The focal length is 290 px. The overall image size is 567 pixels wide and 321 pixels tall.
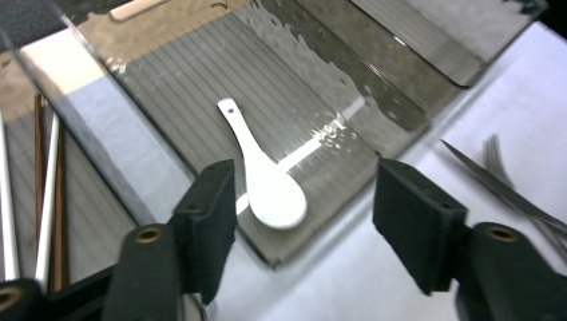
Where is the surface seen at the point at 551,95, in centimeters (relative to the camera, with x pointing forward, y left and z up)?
(33.1, -30.8, 7.5)

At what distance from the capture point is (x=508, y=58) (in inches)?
13.67

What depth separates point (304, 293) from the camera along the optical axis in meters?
0.224

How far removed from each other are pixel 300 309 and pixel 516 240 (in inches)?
7.34

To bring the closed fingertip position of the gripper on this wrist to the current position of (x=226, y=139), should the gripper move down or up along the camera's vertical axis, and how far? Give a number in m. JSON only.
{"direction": "up", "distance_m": 0.027}

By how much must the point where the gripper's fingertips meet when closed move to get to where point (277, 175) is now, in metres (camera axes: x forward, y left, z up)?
(0.126, 0.015, -0.005)

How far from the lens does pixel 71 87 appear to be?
26.9 centimetres

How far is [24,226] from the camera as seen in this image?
21.9cm

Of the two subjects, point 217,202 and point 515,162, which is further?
point 515,162

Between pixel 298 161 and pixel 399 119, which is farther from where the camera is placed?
pixel 399 119

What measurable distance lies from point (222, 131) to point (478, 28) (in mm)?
306

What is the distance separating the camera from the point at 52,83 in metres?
0.268

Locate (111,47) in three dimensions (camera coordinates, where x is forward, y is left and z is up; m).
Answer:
(0.283, 0.169, 0.112)

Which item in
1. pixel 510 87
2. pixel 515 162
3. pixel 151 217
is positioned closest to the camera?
pixel 151 217

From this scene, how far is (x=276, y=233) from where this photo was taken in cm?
23.7

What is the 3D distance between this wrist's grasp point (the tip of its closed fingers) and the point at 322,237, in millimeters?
142

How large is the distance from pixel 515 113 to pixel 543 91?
0.054 metres

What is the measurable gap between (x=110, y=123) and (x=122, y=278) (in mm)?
247

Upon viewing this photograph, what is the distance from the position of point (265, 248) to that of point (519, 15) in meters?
0.335

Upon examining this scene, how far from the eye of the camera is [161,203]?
0.237 meters

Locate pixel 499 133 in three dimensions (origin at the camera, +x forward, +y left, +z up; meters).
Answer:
(0.303, -0.228, 0.029)

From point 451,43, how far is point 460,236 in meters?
0.355

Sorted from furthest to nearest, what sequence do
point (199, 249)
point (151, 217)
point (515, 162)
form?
point (515, 162)
point (151, 217)
point (199, 249)

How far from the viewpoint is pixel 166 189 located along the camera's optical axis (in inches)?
9.56

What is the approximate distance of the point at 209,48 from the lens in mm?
302

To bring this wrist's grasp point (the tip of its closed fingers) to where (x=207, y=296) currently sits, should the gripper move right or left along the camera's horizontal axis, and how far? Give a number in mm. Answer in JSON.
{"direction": "left", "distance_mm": 29}

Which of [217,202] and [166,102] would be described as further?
[166,102]
